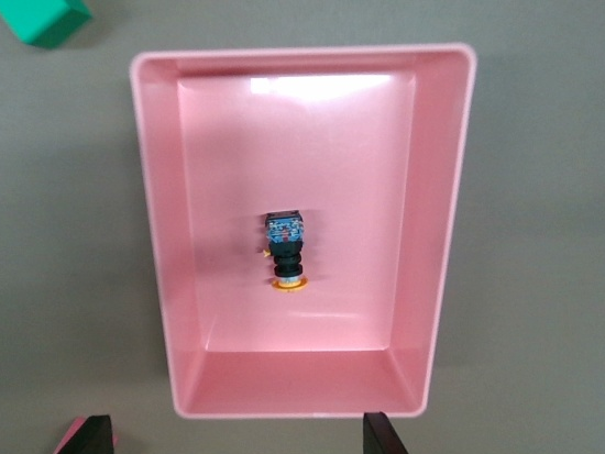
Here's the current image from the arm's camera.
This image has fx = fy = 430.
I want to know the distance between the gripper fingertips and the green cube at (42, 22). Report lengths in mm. ~345 mm
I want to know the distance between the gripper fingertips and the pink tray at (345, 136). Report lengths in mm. ~315 mm
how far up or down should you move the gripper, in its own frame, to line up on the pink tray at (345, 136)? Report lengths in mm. 153 mm up
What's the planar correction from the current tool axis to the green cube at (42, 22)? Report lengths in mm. 164 mm to the left, 230 mm up
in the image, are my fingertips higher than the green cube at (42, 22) no
